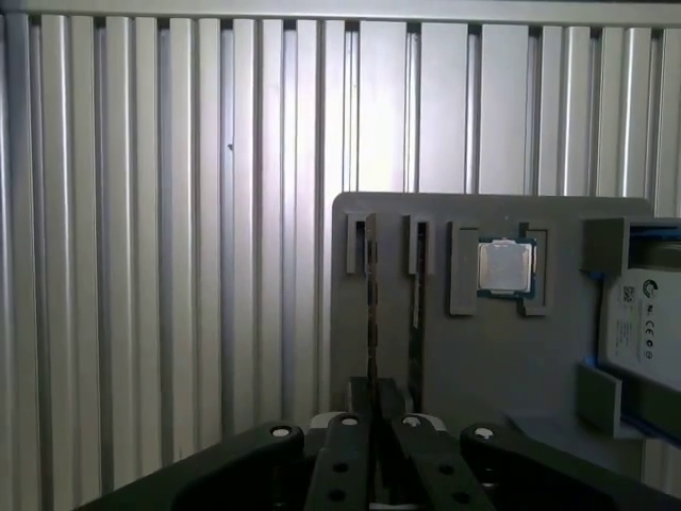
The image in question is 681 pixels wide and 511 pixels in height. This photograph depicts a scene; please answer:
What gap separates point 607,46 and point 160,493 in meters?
0.334

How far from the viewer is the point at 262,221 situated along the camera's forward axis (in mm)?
270

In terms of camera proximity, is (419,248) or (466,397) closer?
(419,248)

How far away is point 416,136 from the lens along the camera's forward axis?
0.882 feet

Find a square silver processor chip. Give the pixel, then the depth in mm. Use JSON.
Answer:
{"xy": [503, 266], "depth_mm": 257}

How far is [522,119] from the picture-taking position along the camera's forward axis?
0.269 metres

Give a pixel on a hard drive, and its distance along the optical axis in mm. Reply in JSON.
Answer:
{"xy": [643, 318], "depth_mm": 227}

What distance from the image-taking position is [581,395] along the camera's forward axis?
263 mm

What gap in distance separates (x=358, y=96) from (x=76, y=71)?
0.179m

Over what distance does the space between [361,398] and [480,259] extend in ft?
0.507

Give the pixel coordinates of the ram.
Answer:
(369, 309)

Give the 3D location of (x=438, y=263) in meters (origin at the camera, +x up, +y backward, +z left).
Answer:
(-0.002, -0.262, -0.061)

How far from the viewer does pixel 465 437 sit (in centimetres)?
10.3

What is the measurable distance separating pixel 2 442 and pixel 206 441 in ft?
0.441

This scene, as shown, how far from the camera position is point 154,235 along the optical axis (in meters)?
0.269

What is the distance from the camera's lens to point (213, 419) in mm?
275

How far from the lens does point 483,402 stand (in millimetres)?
269

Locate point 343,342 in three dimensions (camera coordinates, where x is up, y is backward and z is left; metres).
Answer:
(-0.052, -0.266, -0.001)

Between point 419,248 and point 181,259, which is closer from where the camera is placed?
point 419,248
